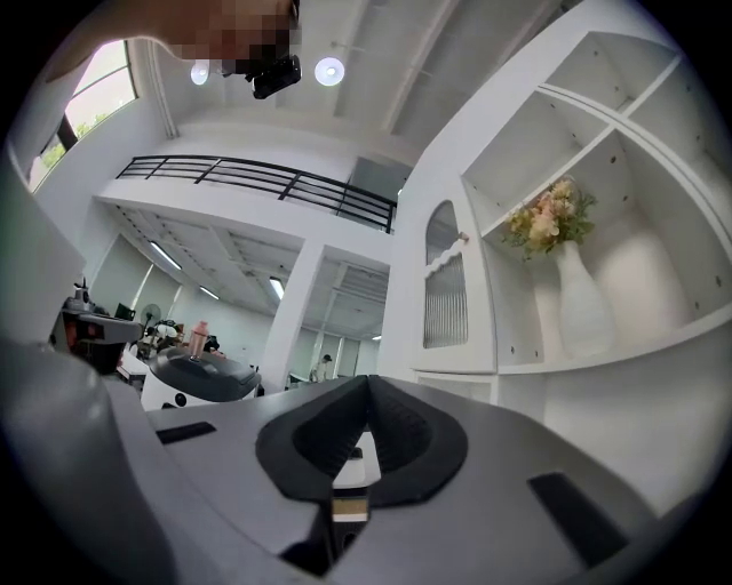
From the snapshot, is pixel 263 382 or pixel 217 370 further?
pixel 263 382

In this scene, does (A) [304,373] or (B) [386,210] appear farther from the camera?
(A) [304,373]

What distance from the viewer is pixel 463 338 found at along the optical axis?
1.137ft

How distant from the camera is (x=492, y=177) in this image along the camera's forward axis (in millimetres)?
474

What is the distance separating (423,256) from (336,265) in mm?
1976

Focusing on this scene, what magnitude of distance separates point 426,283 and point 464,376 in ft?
1.078

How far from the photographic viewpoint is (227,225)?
1.651m

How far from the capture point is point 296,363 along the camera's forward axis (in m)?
5.602

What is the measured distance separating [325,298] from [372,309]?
108.6cm

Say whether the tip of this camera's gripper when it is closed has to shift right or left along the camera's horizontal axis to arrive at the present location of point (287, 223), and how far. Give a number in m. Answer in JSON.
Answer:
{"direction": "left", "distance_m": 0.886}

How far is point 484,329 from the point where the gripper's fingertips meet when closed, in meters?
0.302

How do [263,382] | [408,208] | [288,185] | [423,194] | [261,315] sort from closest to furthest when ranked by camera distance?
1. [263,382]
2. [423,194]
3. [408,208]
4. [288,185]
5. [261,315]

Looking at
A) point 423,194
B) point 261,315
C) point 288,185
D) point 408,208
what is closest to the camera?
point 423,194

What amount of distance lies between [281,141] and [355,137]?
155.5cm

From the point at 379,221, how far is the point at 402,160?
1859 millimetres

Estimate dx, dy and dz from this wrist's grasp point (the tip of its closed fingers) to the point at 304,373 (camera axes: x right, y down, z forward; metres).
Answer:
(-2.246, 2.848, 5.474)

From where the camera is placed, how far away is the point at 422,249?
26.16 inches

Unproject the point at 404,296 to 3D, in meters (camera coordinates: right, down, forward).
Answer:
(0.277, 0.040, 1.313)

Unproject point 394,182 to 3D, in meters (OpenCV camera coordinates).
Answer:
(0.603, -2.577, 3.649)

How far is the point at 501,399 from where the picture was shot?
23.6 cm

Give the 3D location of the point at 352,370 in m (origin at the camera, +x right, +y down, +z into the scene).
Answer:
(-0.605, 3.093, 6.342)

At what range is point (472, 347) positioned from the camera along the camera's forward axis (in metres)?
0.310

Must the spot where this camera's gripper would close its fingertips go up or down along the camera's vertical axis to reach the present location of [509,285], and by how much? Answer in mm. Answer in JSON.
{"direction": "up", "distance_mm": 68}

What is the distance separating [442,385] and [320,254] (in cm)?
159.4

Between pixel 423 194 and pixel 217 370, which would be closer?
pixel 217 370

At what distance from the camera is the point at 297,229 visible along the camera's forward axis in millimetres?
1745

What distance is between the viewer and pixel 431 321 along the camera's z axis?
486mm
